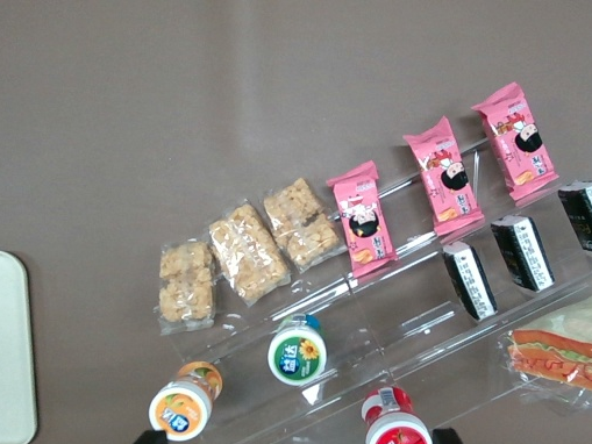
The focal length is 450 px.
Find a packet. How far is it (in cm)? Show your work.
Pixel: (512, 134)
Edges: (494, 93), (536, 189)
Size in pixels = sqrt((536 - 494)^2 + (189 - 93)^2) = 105 px
Physical size: about 12.0 cm
Depth = focal length * physical size / size in pixels = 450 * 12.0 / 105 = 51.4 cm
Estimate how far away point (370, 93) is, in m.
0.56
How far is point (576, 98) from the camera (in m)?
0.56
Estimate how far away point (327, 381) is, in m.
0.60
